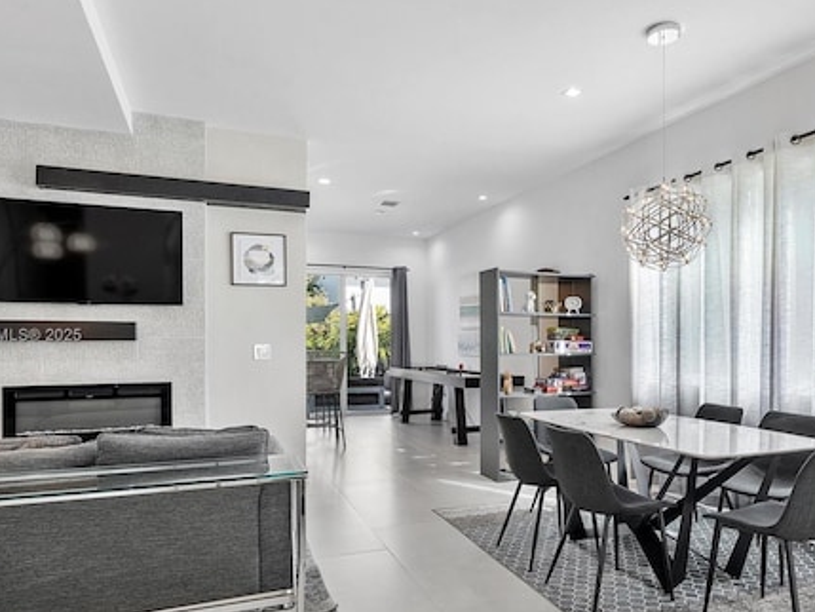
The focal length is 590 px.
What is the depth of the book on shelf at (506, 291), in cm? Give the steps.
Endpoints: (501, 274), (505, 313)
Actual size ≈ 36.3 cm
Apparent size = √((505 − 501)² + (313 − 274)²) = 39 px
Depth = focal length × actual size ÷ apparent size = 590 × 36.3 ÷ 39 = 549.2 cm
